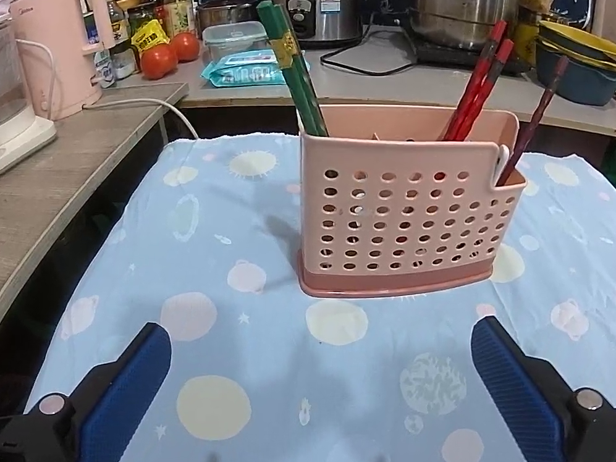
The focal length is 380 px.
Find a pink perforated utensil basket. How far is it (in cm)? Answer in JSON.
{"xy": [401, 210], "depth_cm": 27.1}
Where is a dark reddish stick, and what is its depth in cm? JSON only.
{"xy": [524, 138], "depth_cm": 29.2}
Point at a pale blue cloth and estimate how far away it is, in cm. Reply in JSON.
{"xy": [373, 439], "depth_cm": 22.0}
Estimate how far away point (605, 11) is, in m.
0.788
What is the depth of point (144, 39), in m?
0.844
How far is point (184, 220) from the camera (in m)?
0.390
